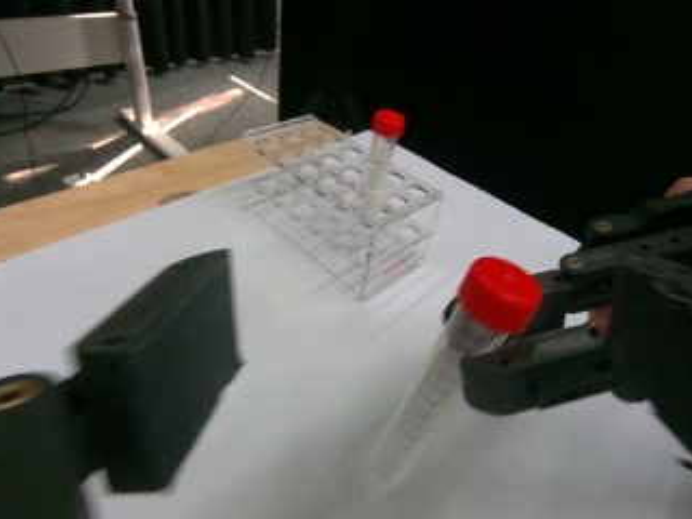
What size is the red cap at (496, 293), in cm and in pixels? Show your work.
Actual size ≈ 2.0 cm
Endpoints: (464, 277), (534, 312)
Size in the image = √((534 − 464)² + (312 − 277)²) = 78 px
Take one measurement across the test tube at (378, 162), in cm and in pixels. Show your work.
Actual size ≈ 7.5 cm
Endpoints: (365, 215), (392, 111)
Size in the image = √((392 − 365)² + (215 − 111)²) = 107 px
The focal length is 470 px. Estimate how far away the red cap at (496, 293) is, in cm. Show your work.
Depth = focal length × actual size ÷ size in the image = 470 × 2.0 ÷ 78 = 12.1 cm
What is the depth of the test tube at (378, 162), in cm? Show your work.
Depth = focal length × actual size ÷ size in the image = 470 × 7.5 ÷ 107 = 32.9 cm
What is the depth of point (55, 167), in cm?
145.9
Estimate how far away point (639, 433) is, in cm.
31.2
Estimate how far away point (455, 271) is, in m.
0.410
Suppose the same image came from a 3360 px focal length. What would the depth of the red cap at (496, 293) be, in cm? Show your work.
Depth = focal length × actual size ÷ size in the image = 3360 × 2.0 ÷ 78 = 86.2 cm
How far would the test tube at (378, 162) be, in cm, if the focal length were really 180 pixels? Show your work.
Depth = focal length × actual size ÷ size in the image = 180 × 7.5 ÷ 107 = 12.6 cm
